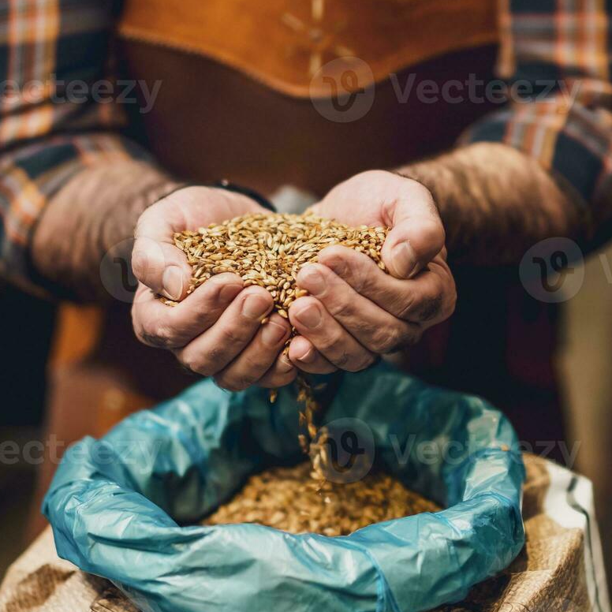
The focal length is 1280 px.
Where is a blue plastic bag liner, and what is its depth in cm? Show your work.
Position in the image: (273, 567)
Edges: (57, 532), (520, 494)
Apparent span = sqrt((520 - 57)^2 + (532 - 494)^2) = 465 px
Real span ≈ 32.0 cm
Depth = focal length * real span / apparent span = 1280 * 32.0 / 465 = 88.1 cm
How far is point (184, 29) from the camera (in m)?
1.22
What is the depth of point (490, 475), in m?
0.94
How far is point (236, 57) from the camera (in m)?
1.21
